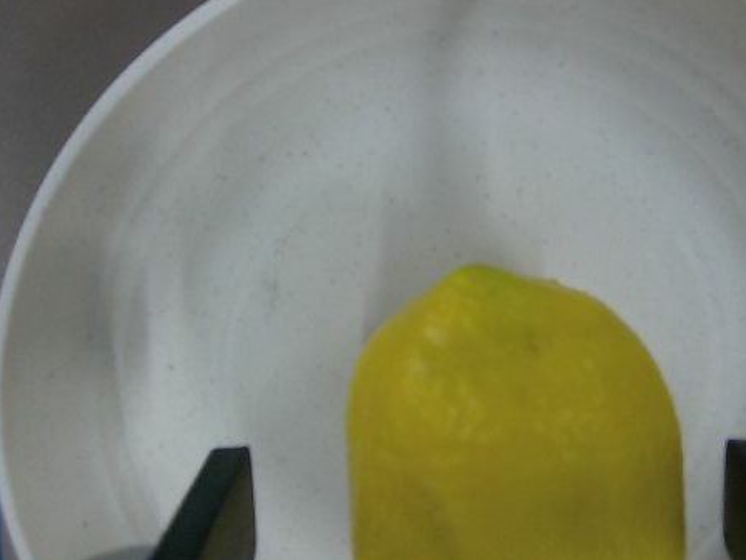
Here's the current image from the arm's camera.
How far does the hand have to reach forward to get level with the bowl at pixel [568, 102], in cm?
1.8cm
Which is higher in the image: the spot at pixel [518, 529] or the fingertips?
the fingertips
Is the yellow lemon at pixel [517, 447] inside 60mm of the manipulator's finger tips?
yes
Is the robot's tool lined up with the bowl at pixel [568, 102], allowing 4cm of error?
no
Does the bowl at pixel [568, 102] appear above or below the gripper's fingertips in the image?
above
